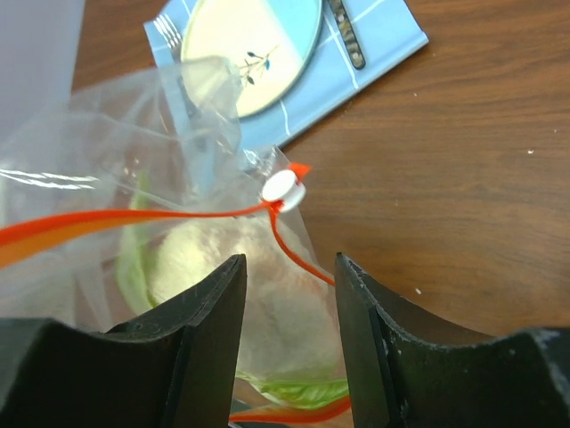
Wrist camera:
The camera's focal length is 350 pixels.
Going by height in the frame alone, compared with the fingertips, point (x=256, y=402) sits lower.
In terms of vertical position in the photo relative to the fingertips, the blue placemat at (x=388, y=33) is further up.
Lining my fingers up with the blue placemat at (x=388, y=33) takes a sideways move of 92 millimeters to the right.
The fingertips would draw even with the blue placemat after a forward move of 264 millimeters.
